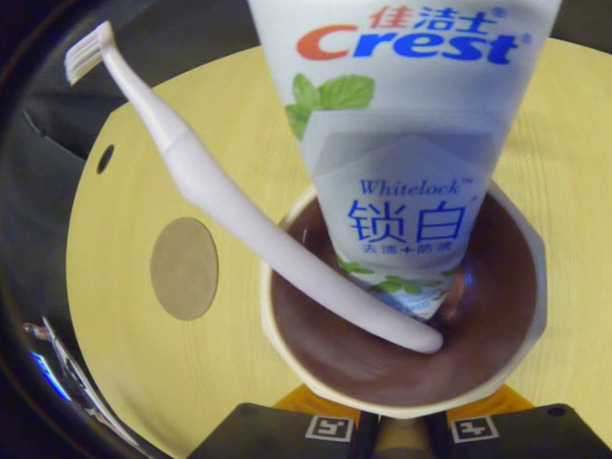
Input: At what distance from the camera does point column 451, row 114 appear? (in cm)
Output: I'd estimate 3.7cm.
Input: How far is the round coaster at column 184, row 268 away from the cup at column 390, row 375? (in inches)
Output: Just about 8.0in.
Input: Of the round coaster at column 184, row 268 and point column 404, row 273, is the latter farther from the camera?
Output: no
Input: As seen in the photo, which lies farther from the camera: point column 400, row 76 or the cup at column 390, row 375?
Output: That's the cup at column 390, row 375.
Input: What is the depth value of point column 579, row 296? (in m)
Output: It's about 0.106m away.
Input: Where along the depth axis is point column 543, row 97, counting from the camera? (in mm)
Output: Depth: 140mm.
